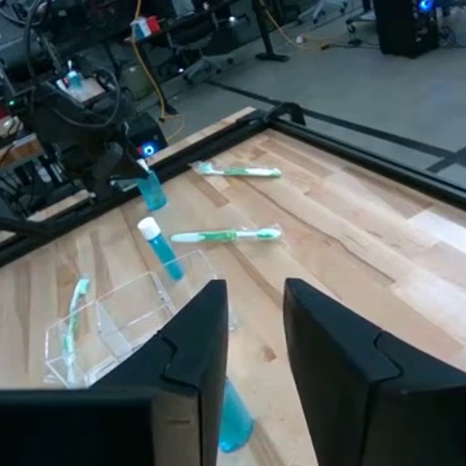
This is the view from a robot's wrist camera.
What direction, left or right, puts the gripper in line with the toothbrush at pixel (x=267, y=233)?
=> right
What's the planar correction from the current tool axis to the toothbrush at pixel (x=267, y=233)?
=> Right 45 mm, then down 143 mm
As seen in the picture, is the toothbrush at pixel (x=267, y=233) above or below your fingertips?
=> Above
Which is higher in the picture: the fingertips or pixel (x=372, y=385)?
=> The fingertips
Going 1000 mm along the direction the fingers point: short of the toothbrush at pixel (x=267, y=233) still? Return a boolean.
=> False
